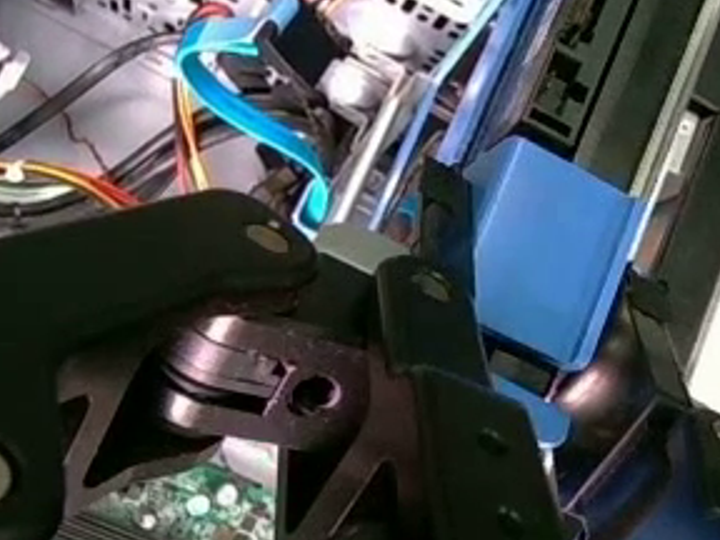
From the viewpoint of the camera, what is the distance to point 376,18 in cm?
30.5

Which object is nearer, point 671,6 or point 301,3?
point 671,6

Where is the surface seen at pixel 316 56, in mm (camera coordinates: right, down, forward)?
(-9, -46, 220)

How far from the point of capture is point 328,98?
380 mm

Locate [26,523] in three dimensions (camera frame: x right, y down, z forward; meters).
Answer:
(-0.022, 0.017, 0.067)

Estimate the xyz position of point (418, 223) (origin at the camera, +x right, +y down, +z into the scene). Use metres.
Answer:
(0.009, -0.007, 0.144)

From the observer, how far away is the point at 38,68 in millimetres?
416

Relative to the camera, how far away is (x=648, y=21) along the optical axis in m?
0.160

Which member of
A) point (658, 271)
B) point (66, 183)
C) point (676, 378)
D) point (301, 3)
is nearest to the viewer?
point (676, 378)

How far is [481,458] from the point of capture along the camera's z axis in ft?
0.287

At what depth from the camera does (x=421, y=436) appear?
0.088m

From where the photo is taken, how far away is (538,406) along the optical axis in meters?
0.133

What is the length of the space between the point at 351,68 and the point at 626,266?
0.227 m

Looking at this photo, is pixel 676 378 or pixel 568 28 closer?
pixel 676 378

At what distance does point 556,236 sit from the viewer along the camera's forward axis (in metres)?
0.144

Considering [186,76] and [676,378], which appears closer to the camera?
[676,378]

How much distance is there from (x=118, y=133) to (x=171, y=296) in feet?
1.095

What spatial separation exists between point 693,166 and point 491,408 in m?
0.209

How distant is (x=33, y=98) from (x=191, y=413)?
333 mm

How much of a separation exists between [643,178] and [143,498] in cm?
28.2

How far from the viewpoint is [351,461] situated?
0.334ft

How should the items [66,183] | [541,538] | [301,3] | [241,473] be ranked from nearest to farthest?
[541,538] < [301,3] < [66,183] < [241,473]

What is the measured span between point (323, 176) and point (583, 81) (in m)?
0.186
